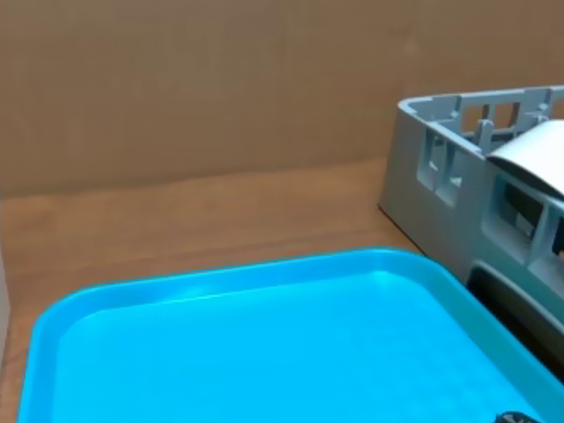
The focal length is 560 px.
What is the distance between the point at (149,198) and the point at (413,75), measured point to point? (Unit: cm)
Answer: The direct distance between the point at (149,198) and the point at (413,75) works out to 32.9 centimeters.
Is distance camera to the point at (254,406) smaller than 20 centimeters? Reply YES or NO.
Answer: NO
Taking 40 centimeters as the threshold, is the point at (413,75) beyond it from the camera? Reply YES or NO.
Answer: YES
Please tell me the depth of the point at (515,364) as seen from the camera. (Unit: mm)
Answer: The estimated depth of the point at (515,364) from the camera is 348 millimeters.
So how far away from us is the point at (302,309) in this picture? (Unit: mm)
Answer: In camera coordinates, the point at (302,309) has a depth of 405 millimeters.
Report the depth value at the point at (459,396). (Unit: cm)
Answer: The point at (459,396) sits 33.1 centimeters from the camera.
